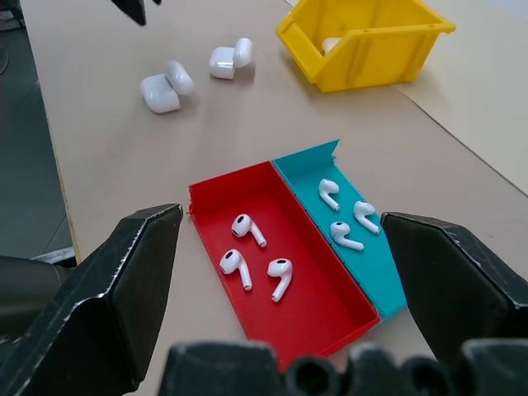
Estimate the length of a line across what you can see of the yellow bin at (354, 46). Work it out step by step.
True size ~ 16.9 cm
Edge pixels: (286, 46), (431, 46)
Size in pixels = 431 - 286 = 145 px
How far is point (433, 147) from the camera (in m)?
0.341
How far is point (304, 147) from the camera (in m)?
0.328
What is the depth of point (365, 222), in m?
0.266
